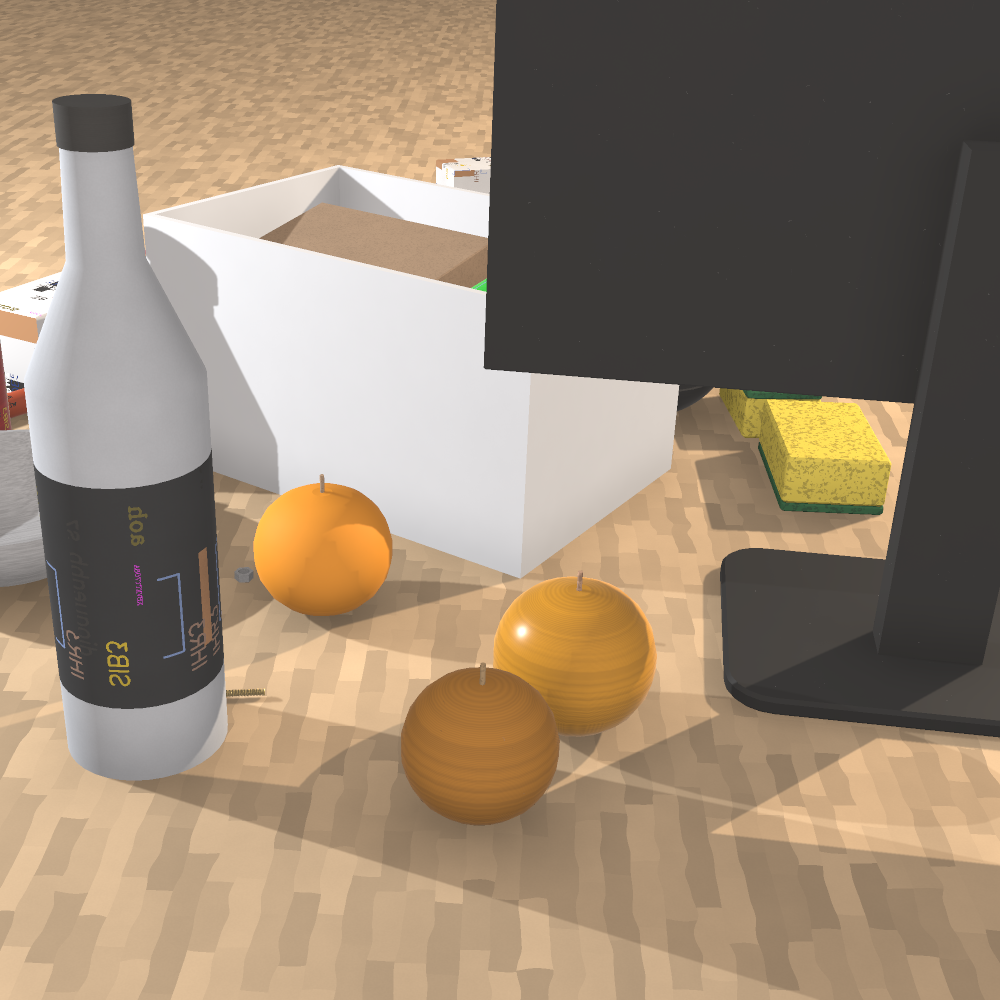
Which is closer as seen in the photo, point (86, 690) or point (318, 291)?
point (86, 690)

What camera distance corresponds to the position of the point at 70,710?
0.63m

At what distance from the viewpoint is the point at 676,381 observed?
71.7 centimetres

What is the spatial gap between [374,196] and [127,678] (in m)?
0.52

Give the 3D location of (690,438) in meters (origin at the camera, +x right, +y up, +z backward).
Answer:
(0.143, 0.046, -1.026)

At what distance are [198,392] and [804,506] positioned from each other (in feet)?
1.55

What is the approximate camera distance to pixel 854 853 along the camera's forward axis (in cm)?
60.9

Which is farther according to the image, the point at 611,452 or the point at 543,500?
the point at 611,452

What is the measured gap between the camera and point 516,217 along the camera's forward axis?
69.0cm

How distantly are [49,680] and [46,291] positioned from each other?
0.45m

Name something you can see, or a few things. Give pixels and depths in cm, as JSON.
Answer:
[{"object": "nut", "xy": [244, 574], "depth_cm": 80.4}, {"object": "bottle", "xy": [124, 477], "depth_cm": 57.0}]

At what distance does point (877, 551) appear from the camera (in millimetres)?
872

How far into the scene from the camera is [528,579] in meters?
0.82

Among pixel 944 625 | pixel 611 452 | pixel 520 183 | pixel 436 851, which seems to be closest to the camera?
pixel 436 851

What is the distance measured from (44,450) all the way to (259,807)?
186 millimetres

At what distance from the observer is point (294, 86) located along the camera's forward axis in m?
2.34

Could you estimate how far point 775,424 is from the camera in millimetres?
955

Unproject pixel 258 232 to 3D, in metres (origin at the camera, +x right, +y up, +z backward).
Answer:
(-0.173, 0.192, -0.981)
